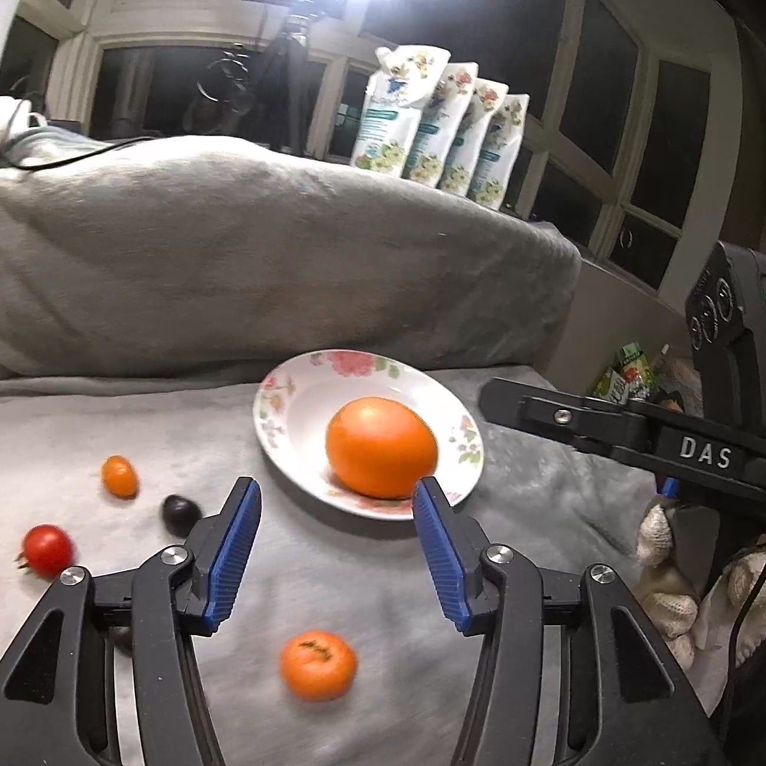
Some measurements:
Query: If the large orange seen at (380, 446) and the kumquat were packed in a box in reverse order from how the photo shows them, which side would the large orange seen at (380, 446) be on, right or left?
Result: left
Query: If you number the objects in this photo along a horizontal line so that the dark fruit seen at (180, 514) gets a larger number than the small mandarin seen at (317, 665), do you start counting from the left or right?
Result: right
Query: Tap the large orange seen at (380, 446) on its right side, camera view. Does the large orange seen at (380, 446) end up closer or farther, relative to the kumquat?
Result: closer
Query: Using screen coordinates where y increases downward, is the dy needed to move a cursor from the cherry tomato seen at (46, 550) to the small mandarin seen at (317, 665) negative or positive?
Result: positive
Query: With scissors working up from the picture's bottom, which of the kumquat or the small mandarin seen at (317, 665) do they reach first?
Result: the small mandarin
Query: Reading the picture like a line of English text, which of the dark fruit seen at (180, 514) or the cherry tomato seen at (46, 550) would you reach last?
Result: the dark fruit
